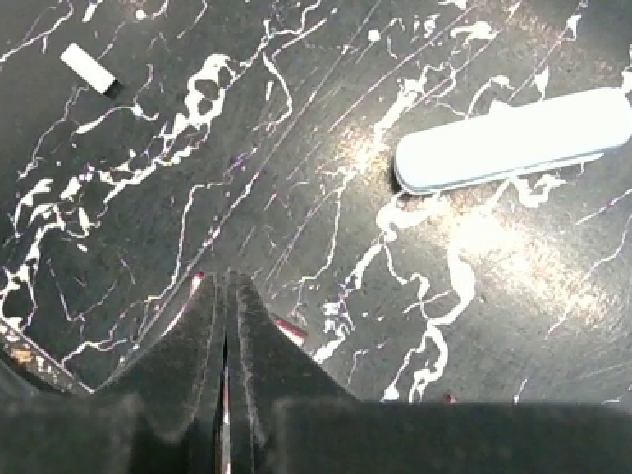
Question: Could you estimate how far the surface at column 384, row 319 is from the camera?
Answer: Around 13.9 inches.

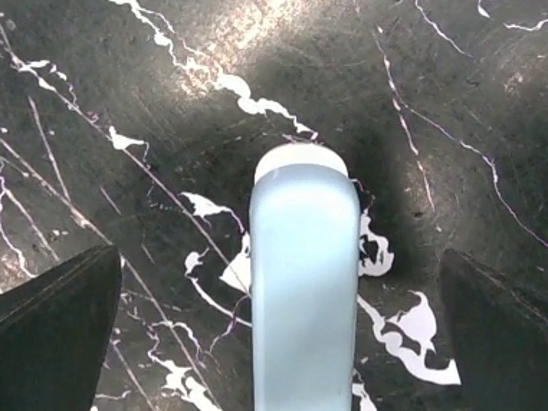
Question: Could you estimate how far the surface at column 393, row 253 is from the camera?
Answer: Around 7.6 inches.

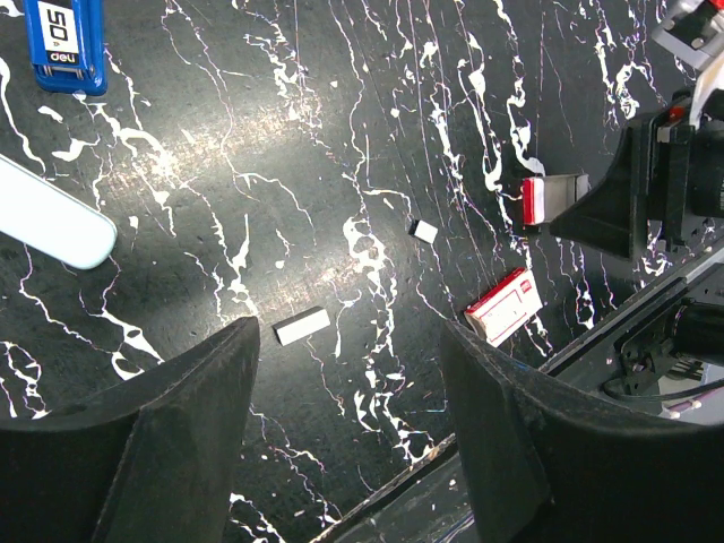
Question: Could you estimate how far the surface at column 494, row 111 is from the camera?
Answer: Around 13.9 inches.

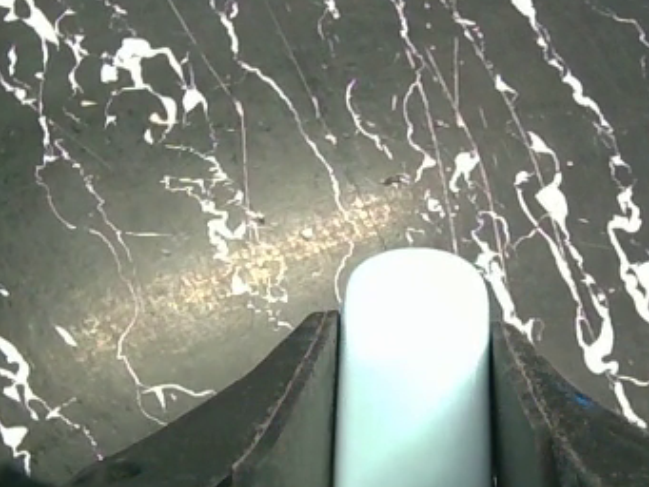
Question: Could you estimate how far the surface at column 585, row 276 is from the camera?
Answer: Around 13.7 inches.

